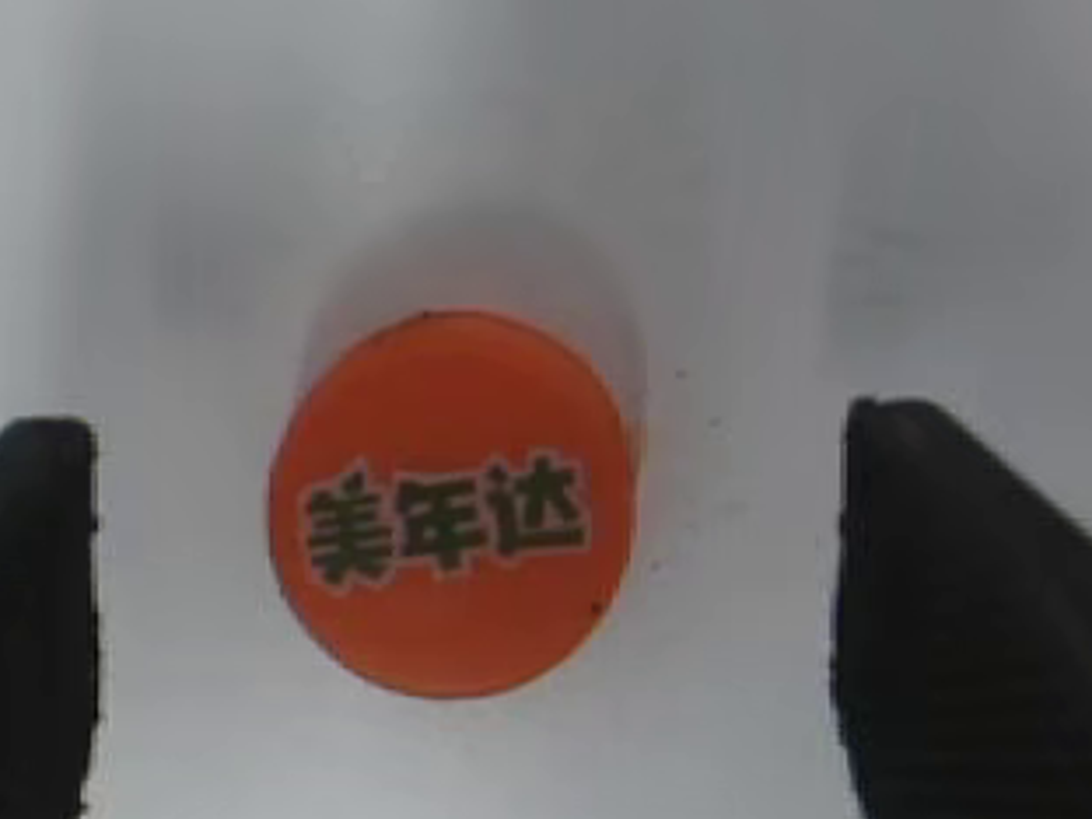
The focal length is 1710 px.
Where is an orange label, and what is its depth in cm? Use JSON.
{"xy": [453, 484], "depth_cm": 13.9}
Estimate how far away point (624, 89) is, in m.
0.148
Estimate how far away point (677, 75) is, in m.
0.148
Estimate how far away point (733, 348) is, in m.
0.149
